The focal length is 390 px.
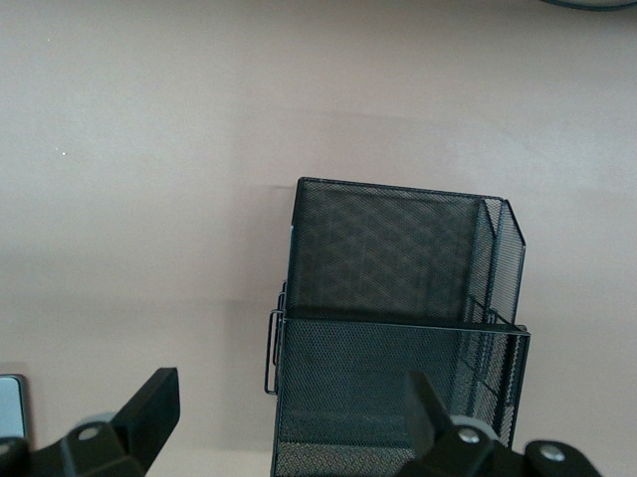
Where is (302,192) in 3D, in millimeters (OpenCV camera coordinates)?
(-24, -62, 495)

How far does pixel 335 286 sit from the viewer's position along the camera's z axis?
51.6cm

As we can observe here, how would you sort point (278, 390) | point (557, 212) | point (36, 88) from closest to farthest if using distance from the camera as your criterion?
1. point (278, 390)
2. point (36, 88)
3. point (557, 212)

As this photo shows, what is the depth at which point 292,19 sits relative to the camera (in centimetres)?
47.3

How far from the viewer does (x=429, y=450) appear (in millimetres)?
106

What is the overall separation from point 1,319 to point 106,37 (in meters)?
0.388

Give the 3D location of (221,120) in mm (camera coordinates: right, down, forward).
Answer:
(-126, -151, 485)

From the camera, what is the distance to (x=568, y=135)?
509 mm

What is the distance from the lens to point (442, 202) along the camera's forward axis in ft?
1.672

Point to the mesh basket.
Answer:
(398, 248)

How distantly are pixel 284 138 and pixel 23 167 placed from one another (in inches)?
12.97

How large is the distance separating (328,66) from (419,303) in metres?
0.333

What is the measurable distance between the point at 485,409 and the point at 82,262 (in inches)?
20.93

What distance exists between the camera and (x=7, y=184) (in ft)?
1.578

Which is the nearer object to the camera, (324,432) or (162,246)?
(162,246)

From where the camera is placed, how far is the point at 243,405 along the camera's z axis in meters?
0.534

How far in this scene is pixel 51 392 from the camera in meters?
0.517
